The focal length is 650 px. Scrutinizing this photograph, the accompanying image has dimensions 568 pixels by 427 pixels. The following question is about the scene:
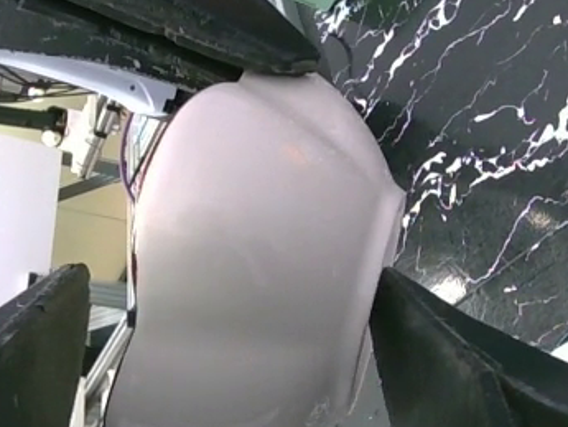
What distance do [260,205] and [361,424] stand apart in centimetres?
40.5

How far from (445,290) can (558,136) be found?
0.12m

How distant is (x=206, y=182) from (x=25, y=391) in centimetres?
4.5

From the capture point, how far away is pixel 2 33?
128 mm

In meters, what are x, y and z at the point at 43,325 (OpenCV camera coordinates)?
(-0.042, 0.020, 0.110)

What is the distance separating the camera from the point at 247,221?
11.1 cm

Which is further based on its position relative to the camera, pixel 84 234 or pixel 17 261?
pixel 84 234

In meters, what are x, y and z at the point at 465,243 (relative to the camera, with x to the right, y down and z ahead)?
(0.117, 0.019, 0.430)

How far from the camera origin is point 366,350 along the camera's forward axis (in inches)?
5.05

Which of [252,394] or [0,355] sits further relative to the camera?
[252,394]

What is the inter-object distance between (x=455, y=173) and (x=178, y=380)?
14.41 inches

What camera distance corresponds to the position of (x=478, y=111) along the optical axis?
0.44m

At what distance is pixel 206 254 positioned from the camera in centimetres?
11.0

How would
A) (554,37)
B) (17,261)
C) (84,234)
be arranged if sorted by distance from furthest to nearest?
(84,234) > (17,261) > (554,37)

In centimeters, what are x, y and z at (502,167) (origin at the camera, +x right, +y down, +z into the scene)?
(13.6, -2.9, 41.4)

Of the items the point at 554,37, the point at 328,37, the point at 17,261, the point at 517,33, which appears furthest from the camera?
the point at 17,261

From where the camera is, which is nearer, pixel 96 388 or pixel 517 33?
pixel 517 33

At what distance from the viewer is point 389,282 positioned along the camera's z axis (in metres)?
0.13

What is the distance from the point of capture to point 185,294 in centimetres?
11.0

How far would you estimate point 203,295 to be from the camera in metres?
0.11

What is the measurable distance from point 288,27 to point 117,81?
0.135 feet

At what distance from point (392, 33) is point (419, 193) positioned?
0.506ft

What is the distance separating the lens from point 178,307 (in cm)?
11.1
